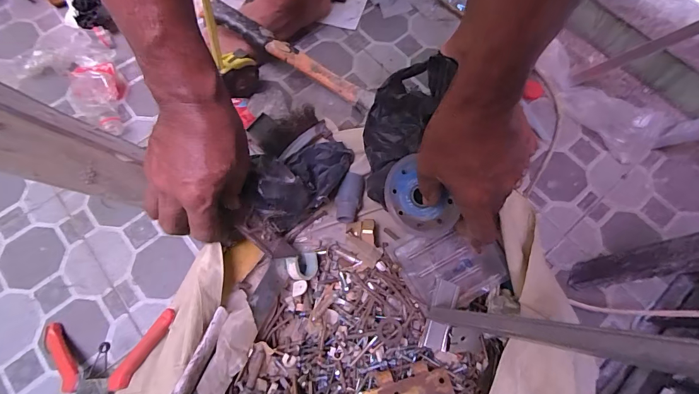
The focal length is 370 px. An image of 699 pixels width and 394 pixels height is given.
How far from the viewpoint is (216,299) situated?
0.400 meters

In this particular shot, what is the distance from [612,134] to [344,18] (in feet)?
1.507

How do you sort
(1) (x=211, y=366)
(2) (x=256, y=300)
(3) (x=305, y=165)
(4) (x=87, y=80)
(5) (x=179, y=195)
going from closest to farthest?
(5) (x=179, y=195) → (1) (x=211, y=366) → (2) (x=256, y=300) → (3) (x=305, y=165) → (4) (x=87, y=80)

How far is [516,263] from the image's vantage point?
1.235 feet

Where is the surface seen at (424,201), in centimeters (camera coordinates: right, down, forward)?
(8.3, 0.5, 40.4)

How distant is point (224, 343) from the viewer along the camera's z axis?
1.208 feet

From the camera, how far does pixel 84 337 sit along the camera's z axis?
447mm

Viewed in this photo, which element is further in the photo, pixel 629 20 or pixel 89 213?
pixel 629 20

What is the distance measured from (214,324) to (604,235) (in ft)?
1.638

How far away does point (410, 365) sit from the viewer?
42.0cm

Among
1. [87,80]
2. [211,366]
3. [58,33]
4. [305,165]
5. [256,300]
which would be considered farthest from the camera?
[58,33]

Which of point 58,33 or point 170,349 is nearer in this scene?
point 170,349

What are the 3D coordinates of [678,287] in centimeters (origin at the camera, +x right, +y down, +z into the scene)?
(42.1, 11.6, 47.0)

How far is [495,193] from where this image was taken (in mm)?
319

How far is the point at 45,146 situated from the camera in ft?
0.897

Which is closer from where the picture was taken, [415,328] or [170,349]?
[170,349]

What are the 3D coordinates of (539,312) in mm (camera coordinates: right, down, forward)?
(168, 102, 324)

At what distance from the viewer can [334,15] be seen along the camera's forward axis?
640 mm

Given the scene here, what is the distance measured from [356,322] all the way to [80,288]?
0.354 m

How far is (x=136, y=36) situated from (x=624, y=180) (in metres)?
0.618

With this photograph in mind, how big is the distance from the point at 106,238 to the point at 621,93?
0.799 m

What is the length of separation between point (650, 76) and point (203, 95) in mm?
671

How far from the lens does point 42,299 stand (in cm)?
46.2
